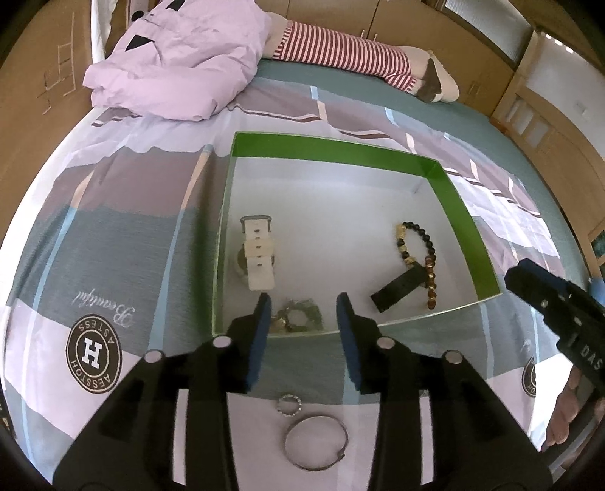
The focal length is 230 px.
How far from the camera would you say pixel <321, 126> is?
It's 15.1 in away.
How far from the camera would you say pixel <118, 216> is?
It's 8.6 in away.
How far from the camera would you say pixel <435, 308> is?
It's 9.2 in away.
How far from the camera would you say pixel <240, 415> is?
It's 5.8 in away.
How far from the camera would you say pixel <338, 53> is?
It's 24.9 in away.
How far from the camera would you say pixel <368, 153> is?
It's 10.4 in away.
